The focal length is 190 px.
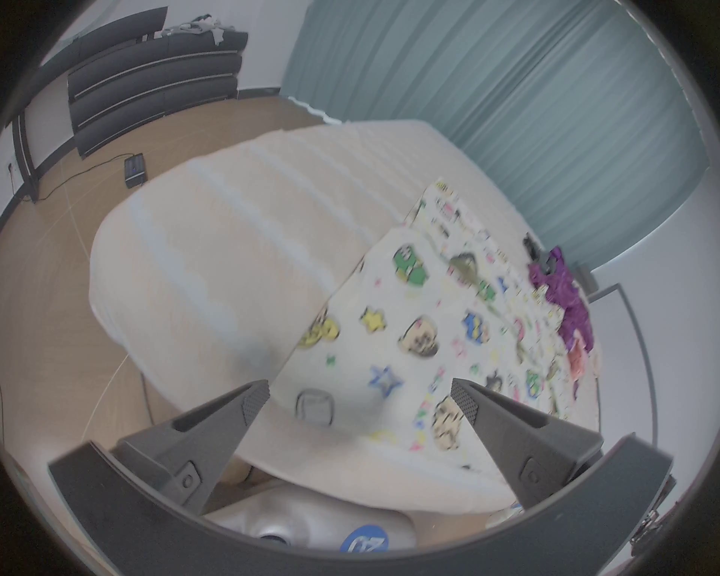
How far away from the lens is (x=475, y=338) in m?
0.207

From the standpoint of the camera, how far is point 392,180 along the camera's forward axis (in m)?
0.301

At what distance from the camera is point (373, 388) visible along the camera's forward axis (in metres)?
0.128

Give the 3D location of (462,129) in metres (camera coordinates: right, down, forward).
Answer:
(0.728, -1.113, 1.028)

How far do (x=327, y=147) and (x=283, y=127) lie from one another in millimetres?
1249

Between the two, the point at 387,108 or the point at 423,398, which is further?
the point at 387,108

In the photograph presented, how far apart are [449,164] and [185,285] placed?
2.526ft

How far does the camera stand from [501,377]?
0.201 meters

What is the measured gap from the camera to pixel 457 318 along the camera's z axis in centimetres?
20.6

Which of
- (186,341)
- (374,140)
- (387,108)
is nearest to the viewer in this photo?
(186,341)

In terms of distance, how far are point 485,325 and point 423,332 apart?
120 mm

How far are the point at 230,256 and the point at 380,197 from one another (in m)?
0.211

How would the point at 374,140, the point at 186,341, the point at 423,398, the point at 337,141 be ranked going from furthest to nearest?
the point at 374,140 → the point at 337,141 → the point at 423,398 → the point at 186,341

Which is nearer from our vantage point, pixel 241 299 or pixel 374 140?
pixel 241 299

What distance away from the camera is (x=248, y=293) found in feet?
0.402

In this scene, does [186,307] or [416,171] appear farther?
[416,171]

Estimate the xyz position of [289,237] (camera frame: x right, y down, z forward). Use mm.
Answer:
(-60, -43, 160)

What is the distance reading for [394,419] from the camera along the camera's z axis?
123 millimetres

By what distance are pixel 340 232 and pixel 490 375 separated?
238 mm

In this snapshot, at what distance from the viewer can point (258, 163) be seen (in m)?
0.186

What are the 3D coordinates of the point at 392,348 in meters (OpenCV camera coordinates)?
(0.027, 0.049, 0.150)

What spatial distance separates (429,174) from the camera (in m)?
0.406

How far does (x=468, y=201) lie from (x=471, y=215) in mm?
108
